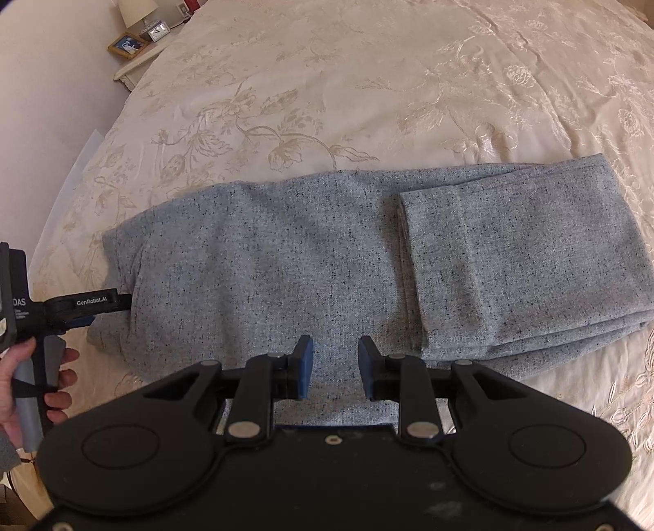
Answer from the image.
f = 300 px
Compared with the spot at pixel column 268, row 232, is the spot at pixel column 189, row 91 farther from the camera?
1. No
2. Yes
2.

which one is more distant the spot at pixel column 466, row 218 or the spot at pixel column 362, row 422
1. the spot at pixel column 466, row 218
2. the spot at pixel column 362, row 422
1.

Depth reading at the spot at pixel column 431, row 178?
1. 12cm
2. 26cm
2.

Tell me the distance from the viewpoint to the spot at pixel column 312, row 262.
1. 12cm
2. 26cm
2.

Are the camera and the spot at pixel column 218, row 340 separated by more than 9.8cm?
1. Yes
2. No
1.

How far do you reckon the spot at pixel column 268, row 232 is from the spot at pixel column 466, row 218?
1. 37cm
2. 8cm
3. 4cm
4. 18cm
4.

